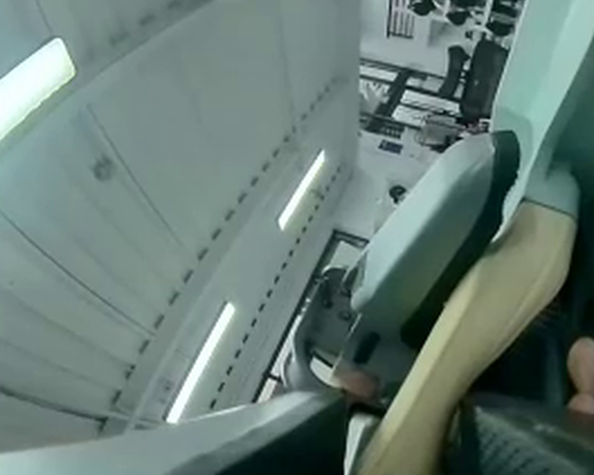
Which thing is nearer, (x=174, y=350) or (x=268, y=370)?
(x=174, y=350)

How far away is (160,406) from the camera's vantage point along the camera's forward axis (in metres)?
2.989

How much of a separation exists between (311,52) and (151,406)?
3.697m

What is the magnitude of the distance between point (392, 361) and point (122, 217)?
7.866 feet

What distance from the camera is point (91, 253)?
2.069m

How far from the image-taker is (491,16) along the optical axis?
234.9cm

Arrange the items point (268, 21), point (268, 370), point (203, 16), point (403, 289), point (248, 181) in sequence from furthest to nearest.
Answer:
point (268, 370) > point (248, 181) > point (268, 21) > point (203, 16) > point (403, 289)

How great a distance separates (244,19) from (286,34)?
647 mm

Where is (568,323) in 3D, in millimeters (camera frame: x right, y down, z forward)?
(78, 27, 78)

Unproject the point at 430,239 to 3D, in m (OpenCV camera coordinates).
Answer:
(0.037, 0.001, 0.090)

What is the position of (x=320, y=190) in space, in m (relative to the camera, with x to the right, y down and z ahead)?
(0.271, -0.568, 4.099)

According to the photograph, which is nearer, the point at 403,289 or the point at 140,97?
the point at 403,289

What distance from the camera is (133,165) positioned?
215.6 cm

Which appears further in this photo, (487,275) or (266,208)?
(266,208)

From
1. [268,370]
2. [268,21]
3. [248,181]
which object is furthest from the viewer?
[268,370]

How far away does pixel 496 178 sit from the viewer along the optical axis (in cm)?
7.3

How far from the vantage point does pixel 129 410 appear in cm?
255.0

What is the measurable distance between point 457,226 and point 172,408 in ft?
10.342

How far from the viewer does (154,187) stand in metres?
2.376

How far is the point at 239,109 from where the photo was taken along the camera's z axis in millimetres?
2849

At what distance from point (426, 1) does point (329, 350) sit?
3.500 m

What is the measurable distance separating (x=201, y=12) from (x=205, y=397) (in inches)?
143.32

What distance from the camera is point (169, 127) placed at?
7.546ft
